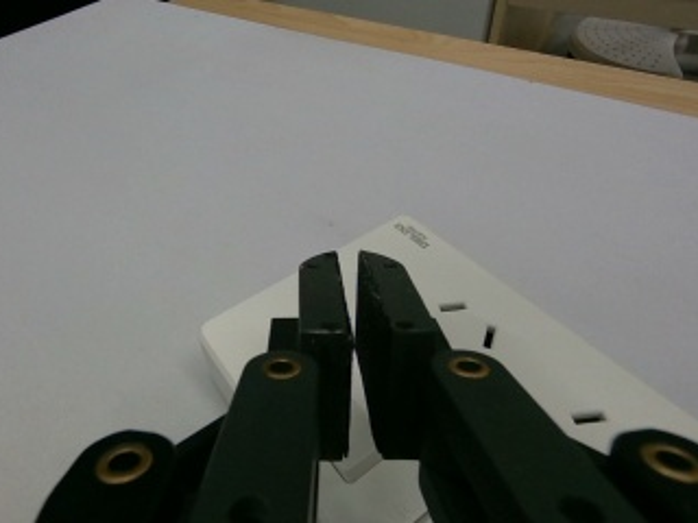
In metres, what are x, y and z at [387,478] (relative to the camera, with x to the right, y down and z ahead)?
(0.008, 0.049, 0.109)

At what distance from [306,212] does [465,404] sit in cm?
15.9

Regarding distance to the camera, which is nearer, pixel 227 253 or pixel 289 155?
pixel 227 253

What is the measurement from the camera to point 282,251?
7.69 inches

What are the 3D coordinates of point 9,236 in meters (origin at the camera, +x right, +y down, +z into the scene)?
(-0.155, -0.012, 0.202)

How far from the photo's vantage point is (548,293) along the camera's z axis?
18.1cm

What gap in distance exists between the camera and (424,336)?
7.5 centimetres

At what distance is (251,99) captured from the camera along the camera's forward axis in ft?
0.953

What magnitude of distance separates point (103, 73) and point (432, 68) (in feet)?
0.760

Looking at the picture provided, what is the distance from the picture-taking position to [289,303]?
0.144m

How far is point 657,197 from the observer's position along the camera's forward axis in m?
0.219

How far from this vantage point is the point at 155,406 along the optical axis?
0.146 metres

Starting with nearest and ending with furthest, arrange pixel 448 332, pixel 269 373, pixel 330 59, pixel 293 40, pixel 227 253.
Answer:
pixel 269 373 → pixel 448 332 → pixel 227 253 → pixel 330 59 → pixel 293 40

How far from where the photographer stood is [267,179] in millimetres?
231

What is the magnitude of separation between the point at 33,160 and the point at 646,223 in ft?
0.993

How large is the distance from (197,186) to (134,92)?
126mm

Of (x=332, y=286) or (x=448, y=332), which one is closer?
(x=332, y=286)
